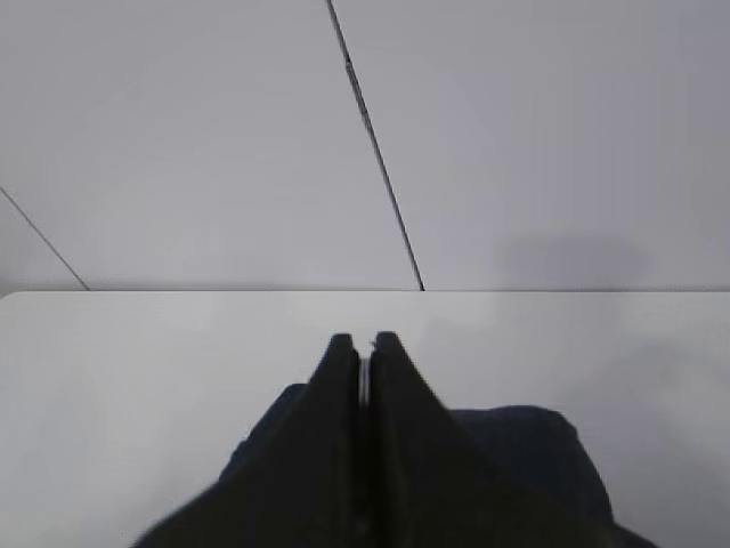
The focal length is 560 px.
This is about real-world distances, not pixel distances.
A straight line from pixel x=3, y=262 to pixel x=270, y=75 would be 46.2cm long.
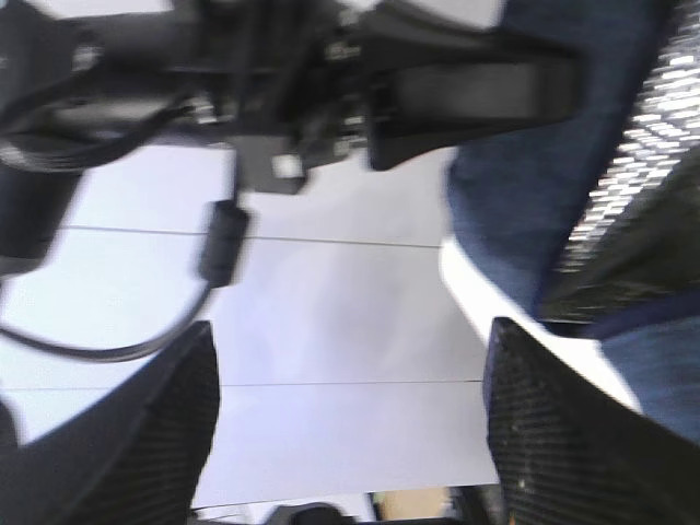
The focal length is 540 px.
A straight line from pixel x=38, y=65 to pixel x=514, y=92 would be 16.8cm long.
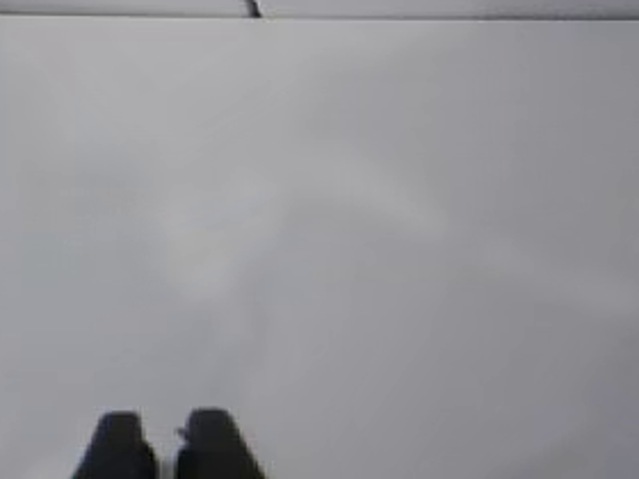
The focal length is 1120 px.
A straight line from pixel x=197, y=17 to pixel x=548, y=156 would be 13.8cm long.
